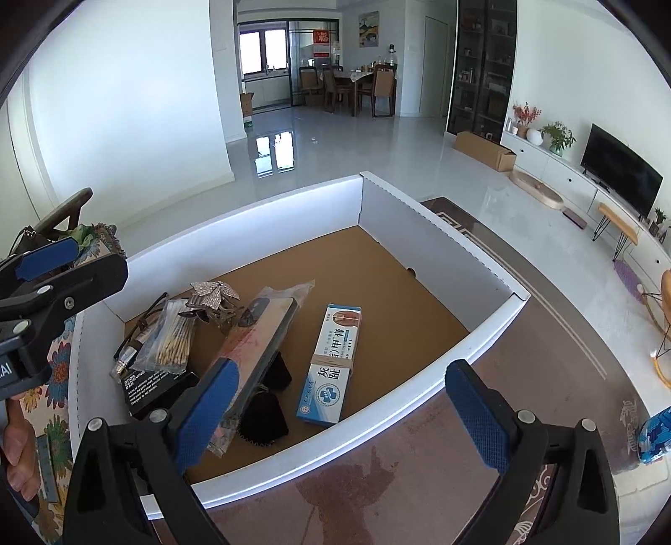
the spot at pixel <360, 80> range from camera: 294 centimetres.
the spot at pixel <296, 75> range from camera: 367 centimetres.
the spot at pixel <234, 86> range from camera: 207 centimetres.
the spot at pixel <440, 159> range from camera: 213 centimetres.
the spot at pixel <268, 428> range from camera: 21 centimetres.
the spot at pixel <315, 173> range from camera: 177 centimetres.
